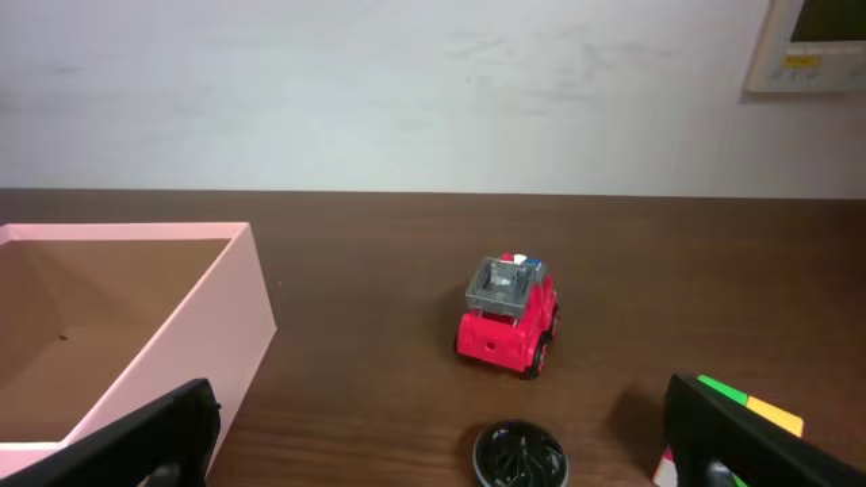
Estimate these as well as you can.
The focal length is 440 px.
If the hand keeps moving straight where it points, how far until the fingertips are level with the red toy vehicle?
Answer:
about 17.6 centimetres
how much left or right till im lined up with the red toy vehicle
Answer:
right: 5.3 centimetres
